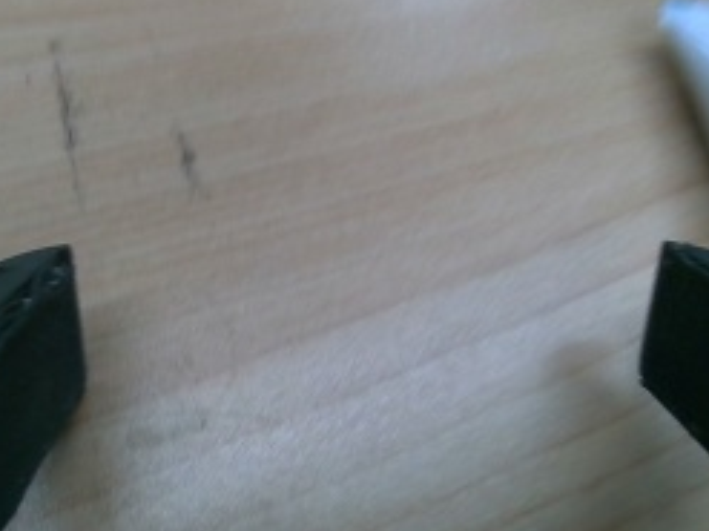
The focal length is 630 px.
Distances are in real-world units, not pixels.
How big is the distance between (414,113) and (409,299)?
1.67 inches

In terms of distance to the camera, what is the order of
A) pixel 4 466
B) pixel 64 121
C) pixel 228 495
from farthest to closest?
pixel 64 121, pixel 228 495, pixel 4 466

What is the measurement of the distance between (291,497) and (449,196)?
6.2 centimetres

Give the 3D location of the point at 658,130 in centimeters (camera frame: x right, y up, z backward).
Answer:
(6.4, 2.9, -13.7)

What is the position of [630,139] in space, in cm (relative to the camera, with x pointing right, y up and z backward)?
(5.7, 2.7, -13.5)

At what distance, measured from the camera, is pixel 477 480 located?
100mm

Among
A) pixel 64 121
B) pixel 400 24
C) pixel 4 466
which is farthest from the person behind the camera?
pixel 400 24

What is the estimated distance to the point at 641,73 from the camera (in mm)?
144

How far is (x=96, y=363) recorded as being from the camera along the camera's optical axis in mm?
99

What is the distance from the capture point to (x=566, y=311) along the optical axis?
115 millimetres

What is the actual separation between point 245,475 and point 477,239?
0.194 ft

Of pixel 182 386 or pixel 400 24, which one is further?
pixel 400 24

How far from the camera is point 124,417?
0.10m

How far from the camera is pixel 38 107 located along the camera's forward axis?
4.66 inches

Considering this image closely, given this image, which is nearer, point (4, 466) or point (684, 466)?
point (4, 466)

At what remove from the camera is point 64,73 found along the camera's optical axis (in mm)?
123

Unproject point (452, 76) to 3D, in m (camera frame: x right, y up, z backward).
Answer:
(0.021, 0.041, -0.137)

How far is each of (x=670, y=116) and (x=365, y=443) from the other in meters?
0.10

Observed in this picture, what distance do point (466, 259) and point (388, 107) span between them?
0.04 meters

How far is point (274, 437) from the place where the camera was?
9.8cm

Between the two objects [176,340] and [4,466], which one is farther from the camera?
[176,340]

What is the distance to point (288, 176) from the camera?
11.9 cm

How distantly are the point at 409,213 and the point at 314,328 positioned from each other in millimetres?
30
